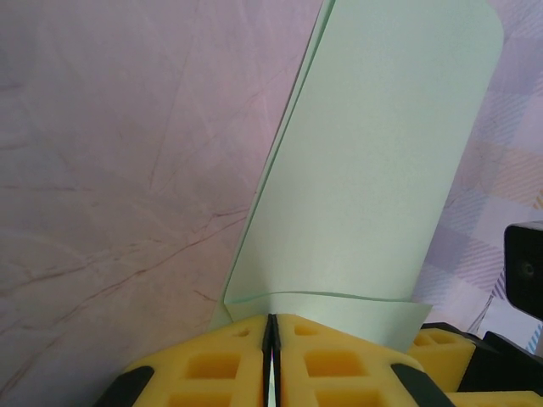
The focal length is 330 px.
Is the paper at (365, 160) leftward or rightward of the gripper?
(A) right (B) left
(A) right
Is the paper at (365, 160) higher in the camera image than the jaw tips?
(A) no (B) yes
(B) yes
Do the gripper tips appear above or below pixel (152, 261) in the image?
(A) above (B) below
(B) below
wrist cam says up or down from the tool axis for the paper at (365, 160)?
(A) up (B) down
(A) up
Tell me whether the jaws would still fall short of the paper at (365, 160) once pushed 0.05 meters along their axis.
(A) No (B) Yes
(A) No
